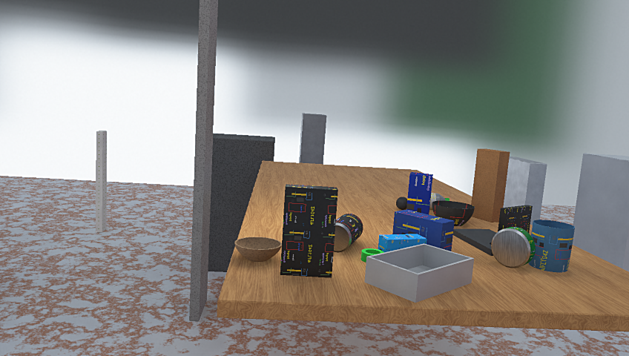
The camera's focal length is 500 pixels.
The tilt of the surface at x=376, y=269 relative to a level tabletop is 90°.
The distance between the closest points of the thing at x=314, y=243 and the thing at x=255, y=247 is 3.0 centimetres.
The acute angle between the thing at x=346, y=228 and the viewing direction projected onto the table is 18°.
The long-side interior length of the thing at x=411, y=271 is 16.7 centimetres.
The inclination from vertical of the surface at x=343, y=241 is 0°.
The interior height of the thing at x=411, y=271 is 4.4 centimetres.
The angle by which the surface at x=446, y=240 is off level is 90°.
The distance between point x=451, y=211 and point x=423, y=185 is 12.9 centimetres.
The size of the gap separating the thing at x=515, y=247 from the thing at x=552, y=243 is 1.7 centimetres.
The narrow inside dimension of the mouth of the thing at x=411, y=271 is 10.5 centimetres.
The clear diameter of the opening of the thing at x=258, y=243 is 8.9 centimetres.
